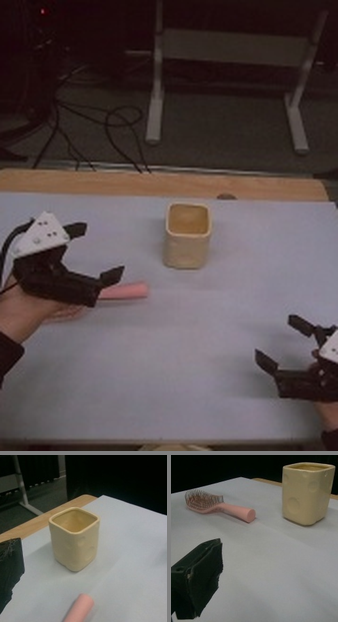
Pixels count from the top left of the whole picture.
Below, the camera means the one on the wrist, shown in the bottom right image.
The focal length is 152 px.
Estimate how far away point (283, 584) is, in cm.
19.7
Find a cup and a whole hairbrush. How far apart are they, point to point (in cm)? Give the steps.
Cup: pixel (306, 492), depth: about 27.0 cm
Whole hairbrush: pixel (220, 506), depth: about 36.9 cm
Gap in the image plane: about 18.7 cm
Depth gap = 36.9 - 27.0 = 9.9 cm
Total distance = sqrt(gap in the image plane^2 + depth gap^2) = sqrt(18.7^2 + 9.9^2) = 21.2 cm
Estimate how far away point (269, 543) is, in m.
0.271
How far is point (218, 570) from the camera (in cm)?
9.0
